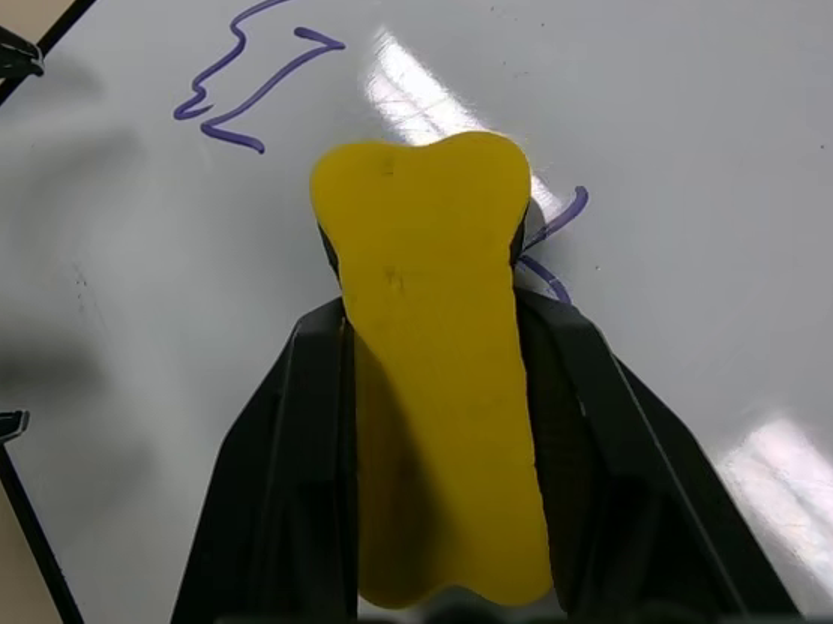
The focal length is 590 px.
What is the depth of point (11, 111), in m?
0.162
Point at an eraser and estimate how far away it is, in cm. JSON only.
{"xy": [434, 354], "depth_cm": 8.4}
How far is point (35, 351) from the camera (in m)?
0.147
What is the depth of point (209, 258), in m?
0.136
